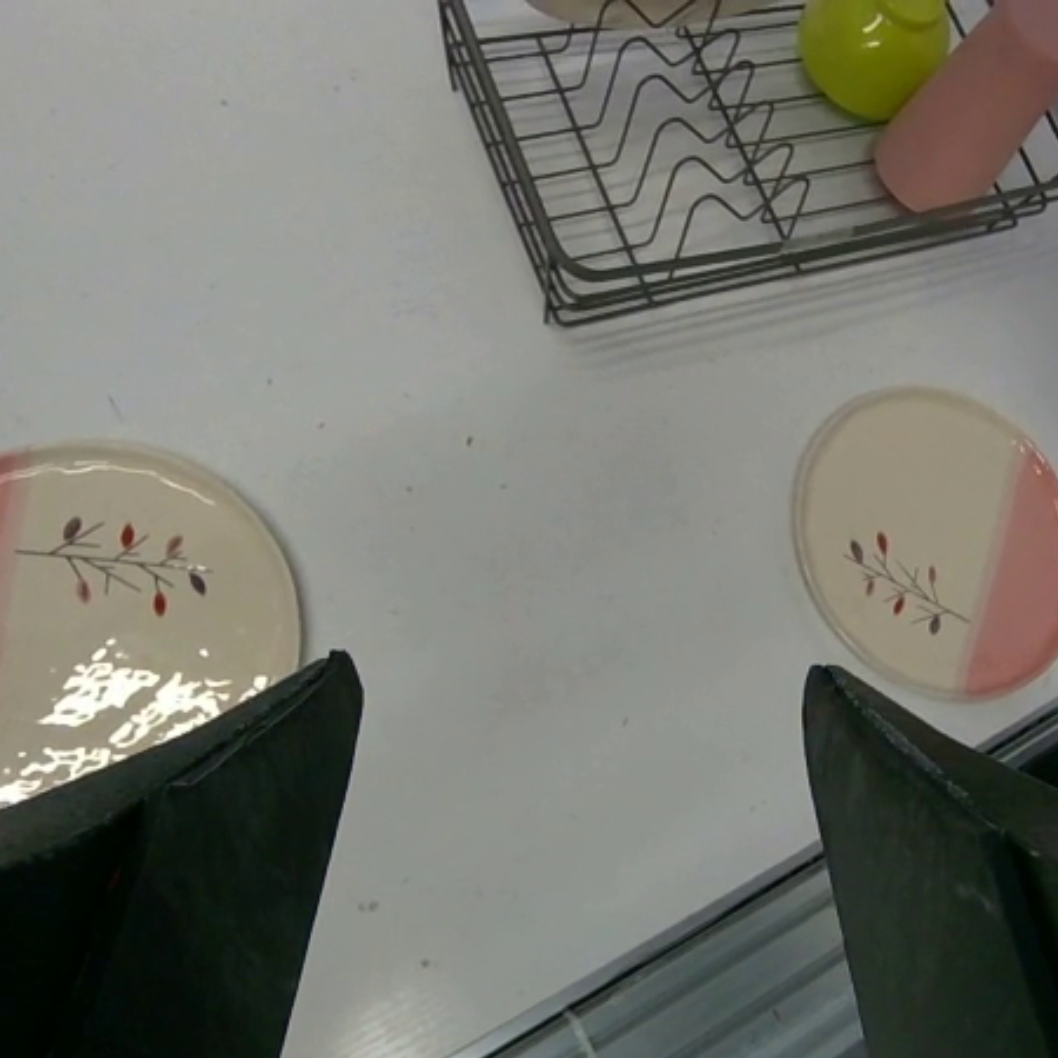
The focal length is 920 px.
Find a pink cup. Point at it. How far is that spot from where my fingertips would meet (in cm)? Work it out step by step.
Where the fingertips would meet: at (578, 679), depth ~ 14.9 cm
Pink cup: at (976, 111), depth ~ 56.4 cm
Forward = object depth - fingertip depth = 56.4 - 14.9 = 41.5 cm
Right of the fingertips ~ 23.0 cm
Down from the fingertips ~ -30.2 cm
Straight-line distance = sqrt(forward**2 + right**2 + down**2) = sqrt(41.5**2 + 23.0**2 + (-30.2)**2) = 56.2 cm
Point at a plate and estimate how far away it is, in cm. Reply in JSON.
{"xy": [939, 541], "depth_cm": 59.8}
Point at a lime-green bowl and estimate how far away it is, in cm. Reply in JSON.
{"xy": [871, 52], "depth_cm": 62.1}
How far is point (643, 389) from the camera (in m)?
0.578
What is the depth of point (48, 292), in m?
0.499
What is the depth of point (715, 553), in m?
0.562
